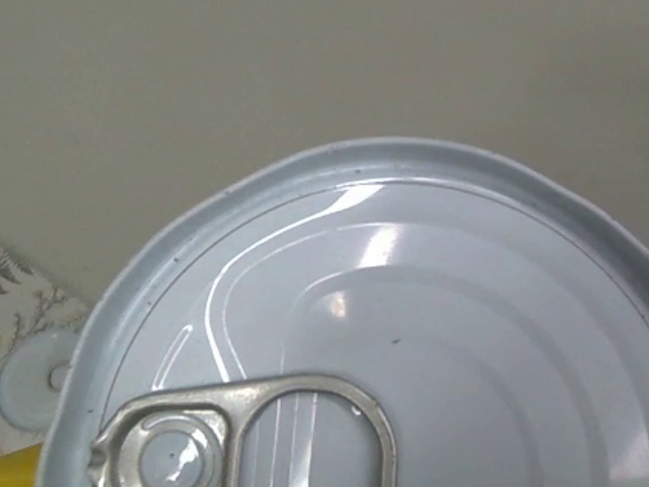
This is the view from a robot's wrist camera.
[request] is the point at x=531, y=230 behind the point at x=449, y=107 depth-wise
Yes or no?
[reply] no
[request] camera to the point at x=258, y=147 longer than camera to the point at x=341, y=376? Yes or no?
[reply] yes
[request] Give me the depth of the point at x=176, y=288. I need it in m. Tell me briefly.
[reply] Estimated at 0.068 metres.
[request] Estimate the camera's range to the point at x=306, y=407. I need it in m. Answer in a sentence.
[reply] The depth is 0.065 metres.
